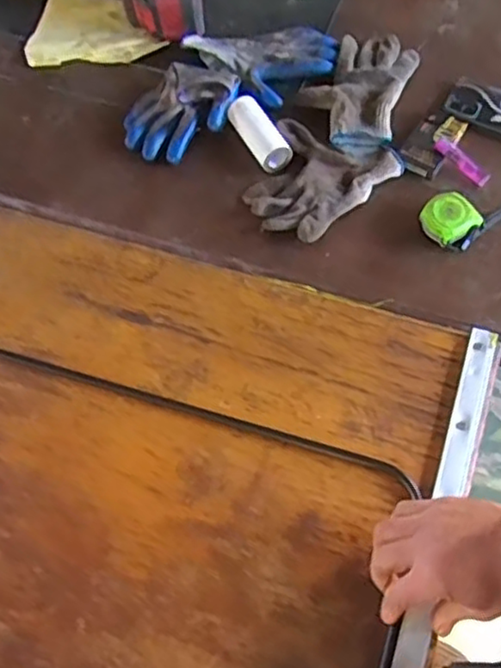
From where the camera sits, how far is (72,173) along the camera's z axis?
88.9 centimetres

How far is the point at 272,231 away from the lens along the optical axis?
2.620ft

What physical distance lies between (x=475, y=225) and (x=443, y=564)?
40.0 centimetres

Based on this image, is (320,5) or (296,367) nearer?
(296,367)

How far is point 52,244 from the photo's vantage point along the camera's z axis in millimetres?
833

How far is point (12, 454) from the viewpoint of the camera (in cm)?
71.9

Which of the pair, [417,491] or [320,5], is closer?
[417,491]

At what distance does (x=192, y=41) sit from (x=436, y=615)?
2.530 feet

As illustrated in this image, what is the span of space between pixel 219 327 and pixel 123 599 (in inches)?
11.53

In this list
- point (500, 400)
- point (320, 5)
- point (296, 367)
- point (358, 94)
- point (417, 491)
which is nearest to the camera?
point (417, 491)

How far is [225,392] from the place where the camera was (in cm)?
72.4

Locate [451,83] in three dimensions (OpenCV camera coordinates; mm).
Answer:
(265, -328, 866)

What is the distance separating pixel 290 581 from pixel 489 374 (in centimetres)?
28.9

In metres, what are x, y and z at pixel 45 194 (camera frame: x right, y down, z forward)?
(-0.253, -0.174, 0.878)

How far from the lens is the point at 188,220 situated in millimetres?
827

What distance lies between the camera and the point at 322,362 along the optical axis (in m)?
0.725

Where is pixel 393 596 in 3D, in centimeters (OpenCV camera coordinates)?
(12.2, 22.3, 56.0)

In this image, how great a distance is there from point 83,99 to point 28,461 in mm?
503

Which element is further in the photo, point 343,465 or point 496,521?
point 343,465

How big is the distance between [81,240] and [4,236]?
9.3 cm

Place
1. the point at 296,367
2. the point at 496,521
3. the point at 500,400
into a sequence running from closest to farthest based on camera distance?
the point at 496,521
the point at 296,367
the point at 500,400

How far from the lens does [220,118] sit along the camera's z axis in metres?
0.878

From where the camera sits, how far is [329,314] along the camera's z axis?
752 mm
